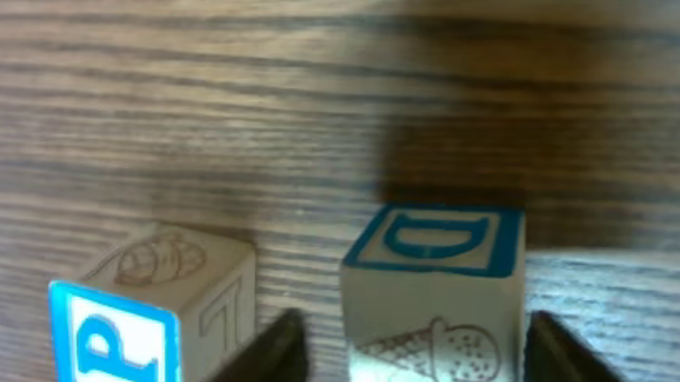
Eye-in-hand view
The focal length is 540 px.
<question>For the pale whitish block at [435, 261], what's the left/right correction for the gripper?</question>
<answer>0.4 centimeters to the right</answer>
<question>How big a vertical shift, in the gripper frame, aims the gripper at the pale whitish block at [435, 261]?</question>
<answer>1.5 centimeters up</answer>
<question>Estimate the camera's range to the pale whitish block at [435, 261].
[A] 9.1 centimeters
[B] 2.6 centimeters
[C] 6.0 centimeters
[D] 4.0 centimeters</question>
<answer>A</answer>
